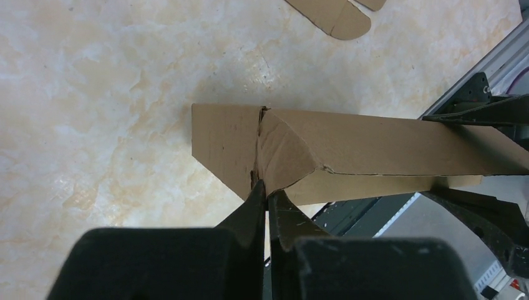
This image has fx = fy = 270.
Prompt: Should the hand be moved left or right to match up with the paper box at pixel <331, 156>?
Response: Right.

